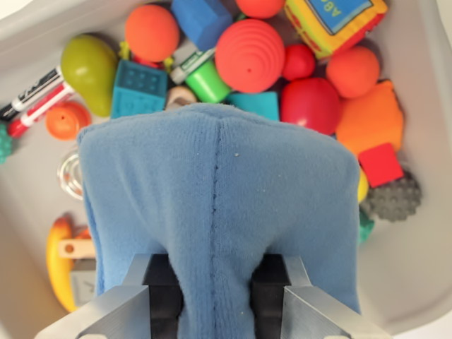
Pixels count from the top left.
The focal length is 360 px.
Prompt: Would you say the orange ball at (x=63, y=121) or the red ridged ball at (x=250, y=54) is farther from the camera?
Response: The orange ball

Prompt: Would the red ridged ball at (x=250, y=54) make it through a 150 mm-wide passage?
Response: Yes

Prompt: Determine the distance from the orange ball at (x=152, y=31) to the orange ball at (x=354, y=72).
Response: 234 mm

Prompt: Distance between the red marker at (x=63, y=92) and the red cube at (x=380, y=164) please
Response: 420 mm

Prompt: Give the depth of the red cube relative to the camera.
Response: 463 mm

